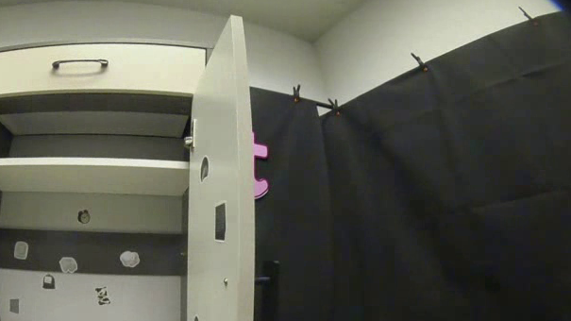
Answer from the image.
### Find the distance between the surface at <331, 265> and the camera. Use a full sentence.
The surface at <331, 265> appears at a camera distance of 41.0 inches.

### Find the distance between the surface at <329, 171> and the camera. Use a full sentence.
The surface at <329, 171> appears at a camera distance of 49.5 inches.

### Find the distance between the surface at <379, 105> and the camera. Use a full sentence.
The surface at <379, 105> appears at a camera distance of 45.6 inches.

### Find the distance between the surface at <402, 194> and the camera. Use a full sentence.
The surface at <402, 194> appears at a camera distance of 38.0 inches.

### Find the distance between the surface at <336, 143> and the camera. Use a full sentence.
The surface at <336, 143> appears at a camera distance of 50.7 inches.

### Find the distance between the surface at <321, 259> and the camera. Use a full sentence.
The surface at <321, 259> appears at a camera distance of 40.5 inches.

